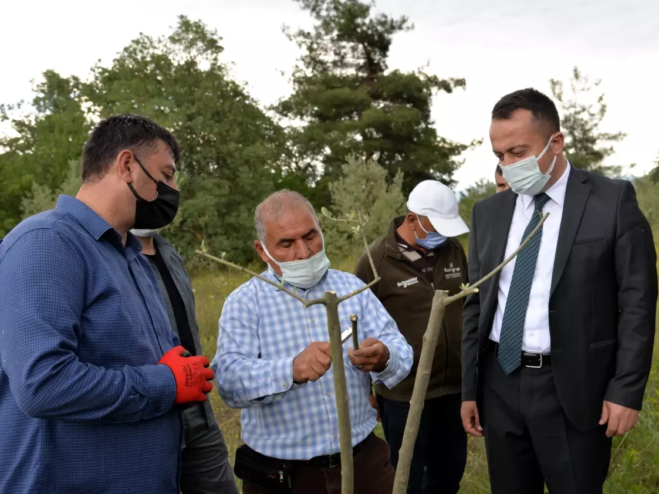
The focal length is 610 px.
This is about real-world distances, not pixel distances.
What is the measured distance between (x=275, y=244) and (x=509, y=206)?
44.4 inches

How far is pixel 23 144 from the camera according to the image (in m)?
30.0

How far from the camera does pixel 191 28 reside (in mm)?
23629

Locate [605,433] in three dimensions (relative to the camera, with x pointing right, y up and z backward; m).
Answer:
(1.11, -0.75, -2.44)

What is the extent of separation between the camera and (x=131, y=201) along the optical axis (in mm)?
2020

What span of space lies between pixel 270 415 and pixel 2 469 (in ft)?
2.86

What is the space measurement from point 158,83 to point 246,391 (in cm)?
2381

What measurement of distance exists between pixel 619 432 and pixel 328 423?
1.14 meters

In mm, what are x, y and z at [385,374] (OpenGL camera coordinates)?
(200, -453, -2149)

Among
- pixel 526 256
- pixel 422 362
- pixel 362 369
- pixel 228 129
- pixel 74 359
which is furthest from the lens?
pixel 228 129

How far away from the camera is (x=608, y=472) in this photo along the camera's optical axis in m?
3.87

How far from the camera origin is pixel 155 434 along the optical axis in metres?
1.89

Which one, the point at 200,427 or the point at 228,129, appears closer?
the point at 200,427

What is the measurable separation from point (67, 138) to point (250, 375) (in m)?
28.1

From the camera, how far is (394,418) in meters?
3.54

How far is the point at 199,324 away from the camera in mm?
8324

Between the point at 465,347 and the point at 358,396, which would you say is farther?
the point at 465,347

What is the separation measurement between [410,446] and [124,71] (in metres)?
25.3

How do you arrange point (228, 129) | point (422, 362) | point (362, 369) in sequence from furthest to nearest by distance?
point (228, 129), point (362, 369), point (422, 362)

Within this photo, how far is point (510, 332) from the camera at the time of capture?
8.13 feet

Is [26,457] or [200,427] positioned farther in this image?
[200,427]

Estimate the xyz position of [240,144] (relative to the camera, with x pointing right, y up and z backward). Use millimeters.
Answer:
(-3521, 4094, -24132)

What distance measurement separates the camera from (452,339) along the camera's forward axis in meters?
3.56
